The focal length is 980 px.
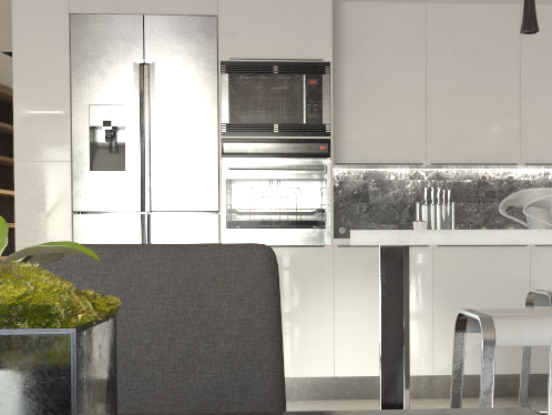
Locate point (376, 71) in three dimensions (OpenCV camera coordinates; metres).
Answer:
(0.64, -0.86, 6.25)

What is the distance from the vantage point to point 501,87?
20.5ft

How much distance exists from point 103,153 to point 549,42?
291 centimetres

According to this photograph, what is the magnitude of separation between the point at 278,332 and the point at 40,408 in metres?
0.85

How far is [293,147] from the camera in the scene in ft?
19.6

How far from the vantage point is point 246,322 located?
1432 mm

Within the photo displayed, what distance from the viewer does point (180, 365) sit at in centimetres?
141

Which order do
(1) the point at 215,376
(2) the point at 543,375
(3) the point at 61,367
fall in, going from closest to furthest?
1. (3) the point at 61,367
2. (1) the point at 215,376
3. (2) the point at 543,375

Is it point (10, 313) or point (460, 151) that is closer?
point (10, 313)

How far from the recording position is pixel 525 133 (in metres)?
6.23

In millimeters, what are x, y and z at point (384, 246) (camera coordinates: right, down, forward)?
(284, 103, 2546)

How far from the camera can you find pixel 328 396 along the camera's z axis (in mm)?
5956

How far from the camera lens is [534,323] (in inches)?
84.0

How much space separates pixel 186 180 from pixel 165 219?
0.87 ft

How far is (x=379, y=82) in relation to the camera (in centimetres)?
624

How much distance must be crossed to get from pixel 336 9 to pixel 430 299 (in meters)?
1.93

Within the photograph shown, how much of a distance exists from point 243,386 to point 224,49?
4752mm

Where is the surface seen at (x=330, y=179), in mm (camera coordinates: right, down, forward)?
(339, -171, 5972)

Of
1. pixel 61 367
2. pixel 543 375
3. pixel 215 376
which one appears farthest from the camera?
pixel 543 375

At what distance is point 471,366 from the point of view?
233 inches

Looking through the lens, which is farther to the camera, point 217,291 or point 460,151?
point 460,151

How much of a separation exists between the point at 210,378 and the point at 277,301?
0.15m
